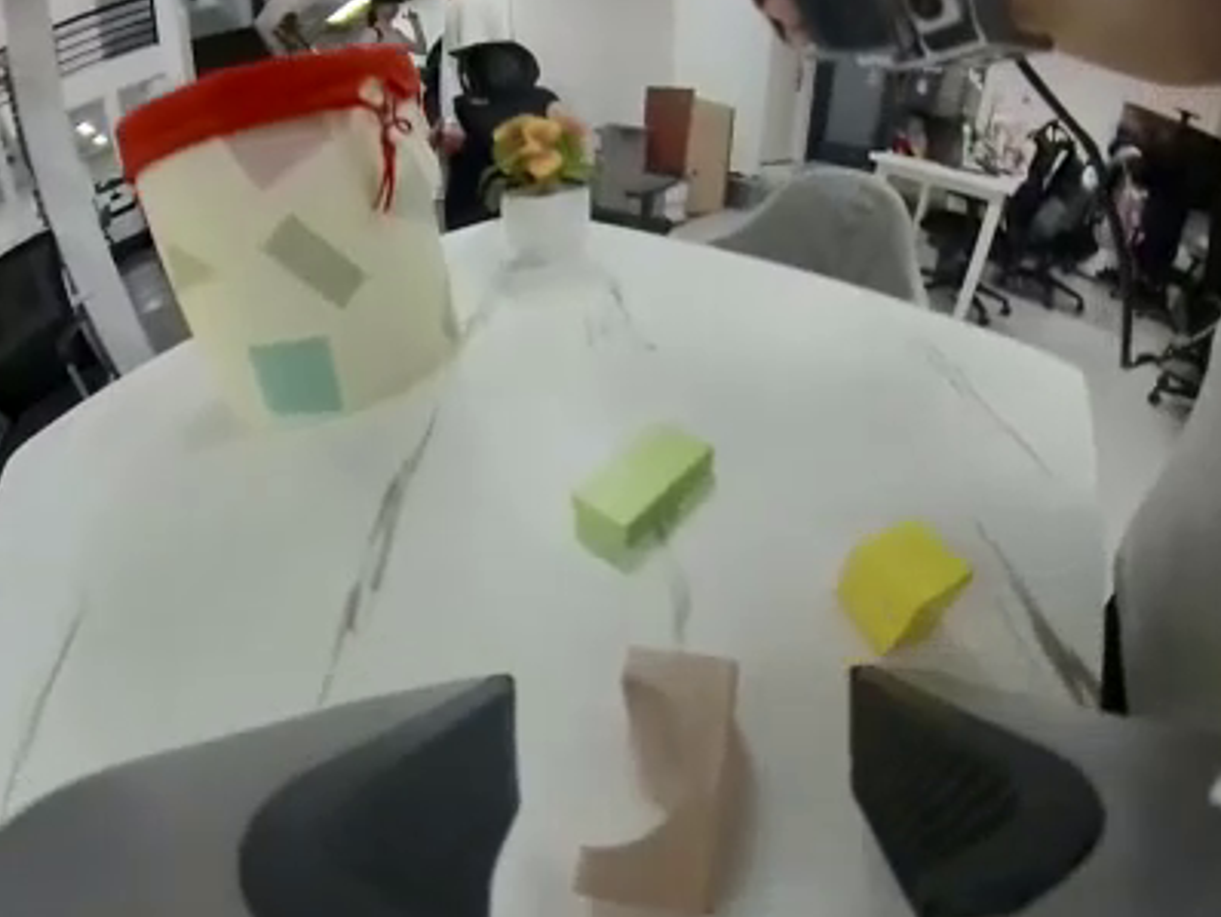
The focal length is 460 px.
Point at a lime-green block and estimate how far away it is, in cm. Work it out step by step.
Position in the image: (642, 492)
Opposite edges: (584, 544), (702, 441)
Size in the image = sqrt((702 - 584)**2 + (544 - 441)**2) = 157 px
Real size ~ 6.8 cm
Depth = focal length * real size / size in the image = 460 * 6.8 / 157 = 19.9 cm
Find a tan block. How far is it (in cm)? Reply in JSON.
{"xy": [670, 777], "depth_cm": 11.3}
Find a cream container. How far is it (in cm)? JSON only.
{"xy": [286, 246], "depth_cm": 17.2}
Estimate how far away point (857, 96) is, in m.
4.116
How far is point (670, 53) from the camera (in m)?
2.758
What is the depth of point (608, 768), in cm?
11.8
